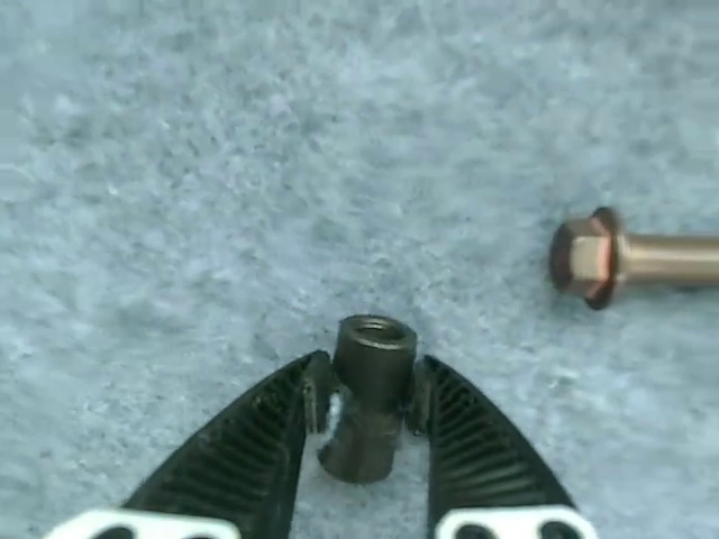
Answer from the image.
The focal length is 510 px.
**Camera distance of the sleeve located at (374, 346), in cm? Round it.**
~10 centimeters.

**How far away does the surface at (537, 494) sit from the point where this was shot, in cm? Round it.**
~8 centimeters.

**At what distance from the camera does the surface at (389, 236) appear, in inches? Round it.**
~5 inches.

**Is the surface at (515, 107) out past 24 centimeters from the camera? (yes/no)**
No.

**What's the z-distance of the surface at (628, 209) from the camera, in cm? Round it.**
~11 centimeters.

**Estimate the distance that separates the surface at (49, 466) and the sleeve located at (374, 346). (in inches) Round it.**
~4 inches.

